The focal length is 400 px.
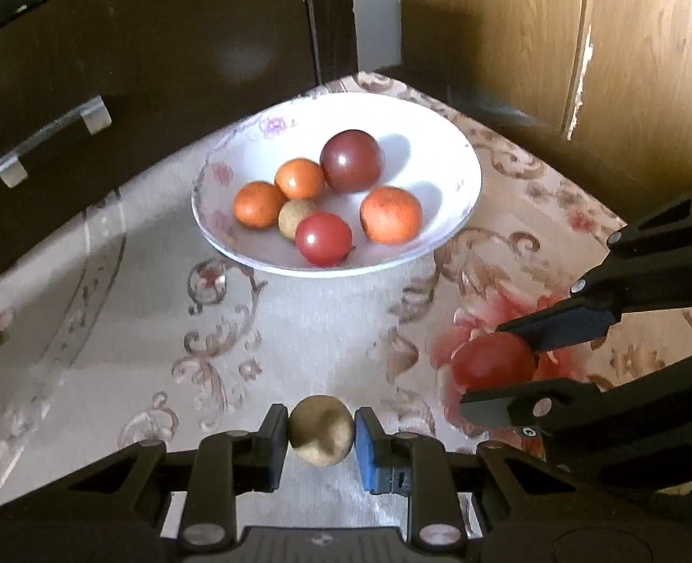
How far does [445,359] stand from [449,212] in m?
0.082

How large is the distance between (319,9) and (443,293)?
0.250 meters

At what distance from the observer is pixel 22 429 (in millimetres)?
166

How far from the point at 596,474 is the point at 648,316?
6.38 inches

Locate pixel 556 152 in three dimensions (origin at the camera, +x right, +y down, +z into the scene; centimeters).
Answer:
(38.6, -24.4, 63.5)

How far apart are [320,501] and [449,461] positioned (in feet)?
0.278

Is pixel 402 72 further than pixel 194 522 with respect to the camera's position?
Yes

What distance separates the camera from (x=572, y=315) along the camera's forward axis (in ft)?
0.464

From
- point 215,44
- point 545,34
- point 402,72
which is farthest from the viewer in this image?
point 402,72

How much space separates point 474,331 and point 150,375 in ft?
0.560

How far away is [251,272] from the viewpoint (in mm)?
228

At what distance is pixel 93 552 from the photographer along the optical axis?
0.042m

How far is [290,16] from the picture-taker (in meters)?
0.266

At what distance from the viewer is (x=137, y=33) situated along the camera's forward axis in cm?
20.5

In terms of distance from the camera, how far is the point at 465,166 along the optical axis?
23.0 centimetres

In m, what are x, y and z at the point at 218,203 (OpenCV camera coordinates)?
(-0.077, -0.049, 0.233)

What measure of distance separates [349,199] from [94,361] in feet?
0.595

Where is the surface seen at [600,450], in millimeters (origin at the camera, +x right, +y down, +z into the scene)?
(68, 42, 83)

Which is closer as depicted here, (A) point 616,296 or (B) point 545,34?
(A) point 616,296

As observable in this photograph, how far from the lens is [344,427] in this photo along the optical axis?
13.5cm

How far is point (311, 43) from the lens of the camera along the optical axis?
0.294 metres

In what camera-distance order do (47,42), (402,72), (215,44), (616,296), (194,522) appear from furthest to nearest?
(402,72), (215,44), (47,42), (616,296), (194,522)

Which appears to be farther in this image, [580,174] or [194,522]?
[580,174]
